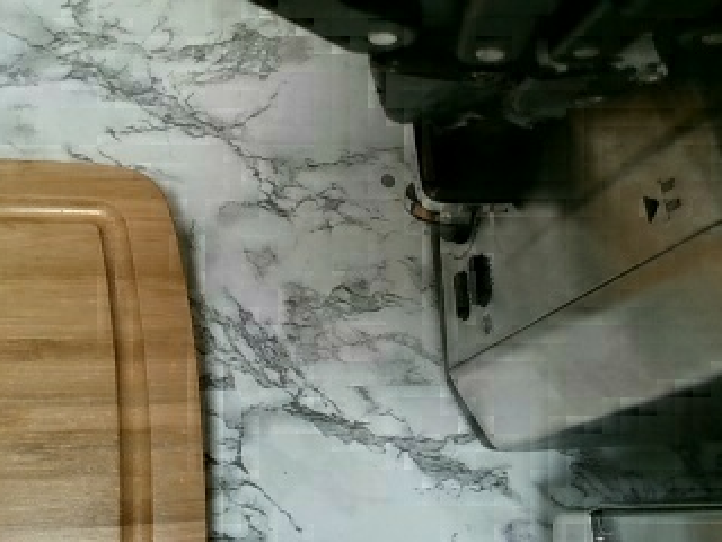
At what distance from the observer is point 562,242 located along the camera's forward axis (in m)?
0.173

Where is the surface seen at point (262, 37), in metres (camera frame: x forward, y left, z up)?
(0.303, 0.043, 0.102)

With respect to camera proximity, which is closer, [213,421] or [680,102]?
[680,102]

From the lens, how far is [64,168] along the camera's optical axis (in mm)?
246

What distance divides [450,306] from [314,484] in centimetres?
7.9

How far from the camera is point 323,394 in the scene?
259mm

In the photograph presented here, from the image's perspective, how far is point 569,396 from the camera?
186 millimetres

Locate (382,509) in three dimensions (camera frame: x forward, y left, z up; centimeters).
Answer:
(25.0, -0.8, -8.5)

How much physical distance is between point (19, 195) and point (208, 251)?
0.069 m

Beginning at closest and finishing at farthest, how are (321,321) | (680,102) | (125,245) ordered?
(680,102) < (125,245) < (321,321)

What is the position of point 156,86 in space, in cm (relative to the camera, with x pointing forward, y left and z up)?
(28.5, 8.4, 7.6)

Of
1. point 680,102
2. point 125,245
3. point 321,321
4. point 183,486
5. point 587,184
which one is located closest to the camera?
point 680,102

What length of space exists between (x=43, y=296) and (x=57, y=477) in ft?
0.194

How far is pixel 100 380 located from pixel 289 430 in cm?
6.9

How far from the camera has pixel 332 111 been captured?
29.9 centimetres

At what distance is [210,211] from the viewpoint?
27.3cm

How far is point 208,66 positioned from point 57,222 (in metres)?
0.097

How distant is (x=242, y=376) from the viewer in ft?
0.835

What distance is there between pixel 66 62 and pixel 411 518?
0.224 metres

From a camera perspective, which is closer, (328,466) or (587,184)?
(587,184)

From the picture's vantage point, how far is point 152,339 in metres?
0.233

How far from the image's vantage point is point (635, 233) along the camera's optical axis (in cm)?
14.6

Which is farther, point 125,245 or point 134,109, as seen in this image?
point 134,109
